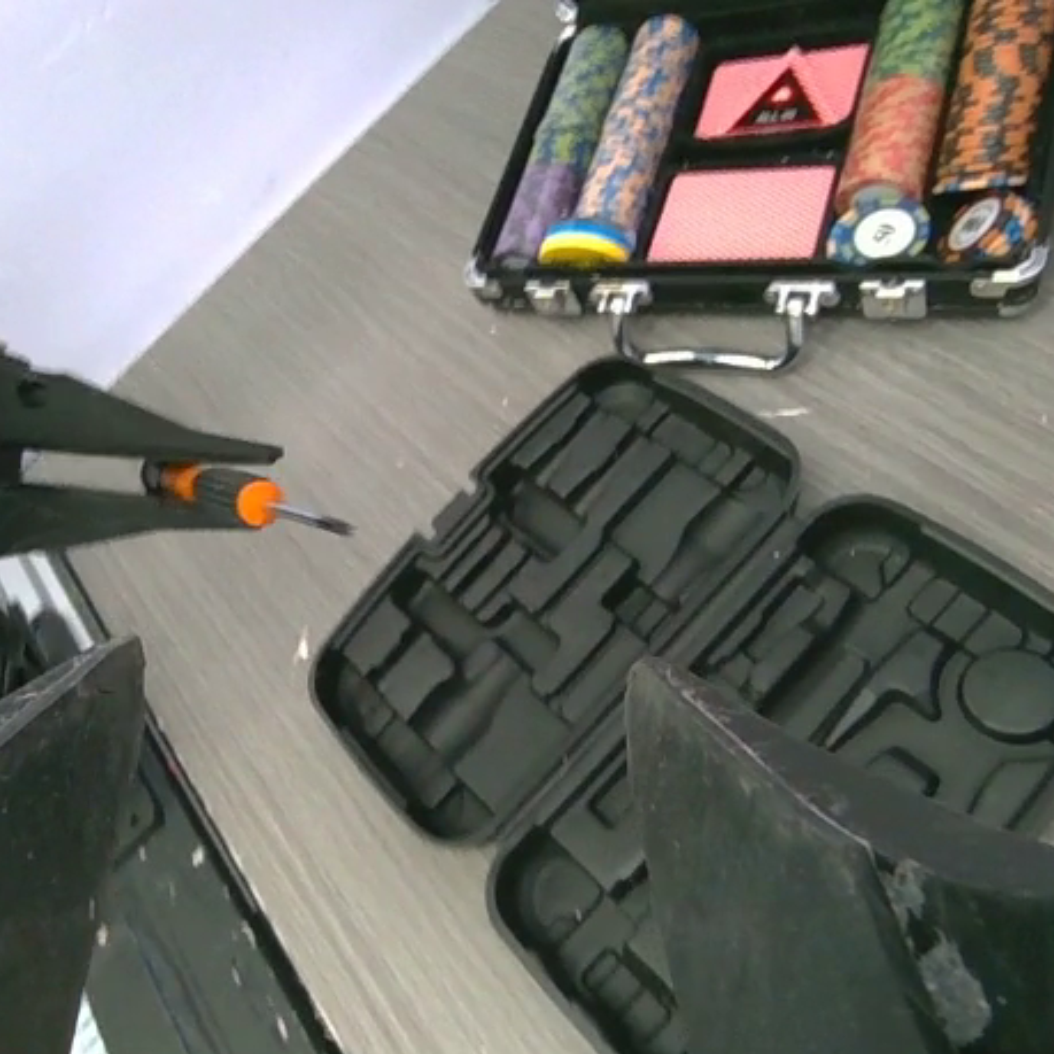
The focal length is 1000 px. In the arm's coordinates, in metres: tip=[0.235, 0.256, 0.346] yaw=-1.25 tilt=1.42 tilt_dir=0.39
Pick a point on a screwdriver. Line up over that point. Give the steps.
Screwdriver: at (228, 492)
Spot straight below the gripper: (749, 958)
Error right in the image ≈ -0.087 m
Error up in the image ≈ 0.099 m
Image right, in the arm's axes = (cos(yaw), sin(yaw)) = (cos(-1.25), sin(-1.25)) = (0.315, -0.949)
Image up, in the arm's axes = (-sin(yaw), cos(yaw)) = (0.949, 0.315)
Move = error right * image right + error up * image up = -0.087 * (0.315, -0.949) + 0.099 * (0.949, 0.315) = (0.067, 0.114) m
Target = tip + move = (0.235, 0.256) + (0.067, 0.114) = (0.302, 0.370) m
Distance to move = sqrt(0.067^2 + 0.114^2) = 0.132 m
Already lined up (within 0.02 m)? 0.132 >= 0.02, so no
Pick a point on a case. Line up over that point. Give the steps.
Case: at (628, 549)
Spot straight below the gripper: (749, 958)
Error right in the image ≈ -0.025 m
Error up in the image ≈ 0.189 m
Image right, in the arm's axes = (cos(yaw), sin(yaw)) = (cos(-1.25), sin(-1.25)) = (0.315, -0.949)
Image up, in the arm's axes = (-sin(yaw), cos(yaw)) = (0.949, 0.315)
Move = error right * image right + error up * image up = -0.025 * (0.315, -0.949) + 0.189 * (0.949, 0.315) = (0.171, 0.083) m
Target = tip + move = (0.235, 0.256) + (0.171, 0.083) = (0.406, 0.339) m
Distance to move = sqrt(0.171^2 + 0.083^2) = 0.190 m
Already lined up (within 0.02 m)? 0.190 >= 0.02, so no
